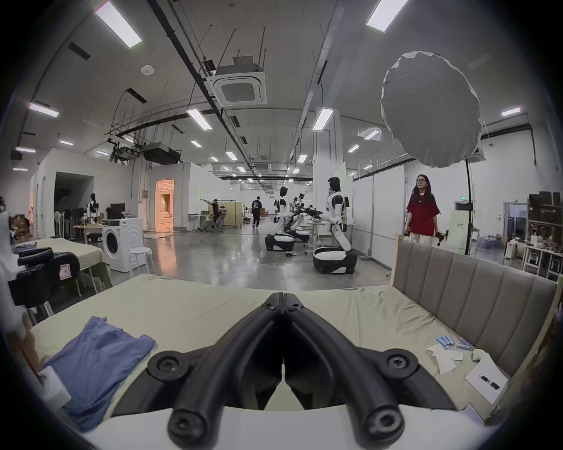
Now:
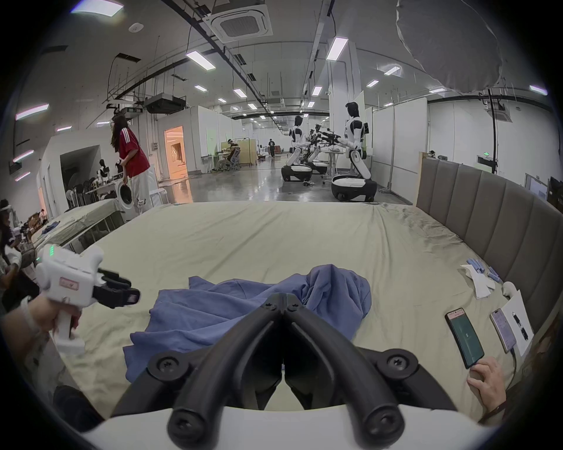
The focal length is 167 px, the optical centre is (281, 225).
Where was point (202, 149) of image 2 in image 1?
[190, 206]
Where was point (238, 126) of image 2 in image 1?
[226, 186]
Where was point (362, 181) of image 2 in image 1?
[343, 254]
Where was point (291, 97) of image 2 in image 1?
[278, 162]
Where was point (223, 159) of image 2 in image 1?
[208, 219]
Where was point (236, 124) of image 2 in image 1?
[225, 184]
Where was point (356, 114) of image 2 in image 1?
[338, 189]
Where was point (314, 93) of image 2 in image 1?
[299, 160]
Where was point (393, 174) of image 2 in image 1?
[372, 241]
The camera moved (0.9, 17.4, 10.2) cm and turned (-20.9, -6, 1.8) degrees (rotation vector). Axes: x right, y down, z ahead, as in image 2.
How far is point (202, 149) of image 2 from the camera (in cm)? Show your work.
Match in image 1: (190, 206)
Lens distortion: too large to triangulate
Estimated depth ~ 631.7 cm
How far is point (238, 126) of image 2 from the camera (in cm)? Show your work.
Match in image 1: (226, 186)
Lens distortion: too large to triangulate
Estimated depth ~ 689.4 cm
